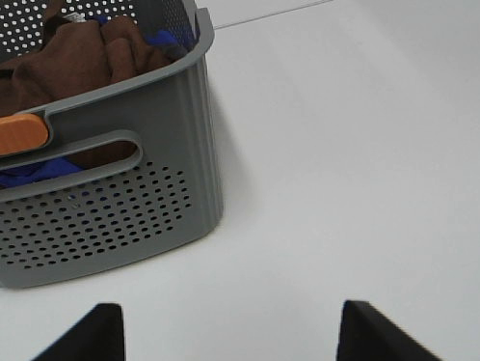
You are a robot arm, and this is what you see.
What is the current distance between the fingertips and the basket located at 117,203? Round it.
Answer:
11 inches.
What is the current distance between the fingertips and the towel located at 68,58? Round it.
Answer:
15 inches.
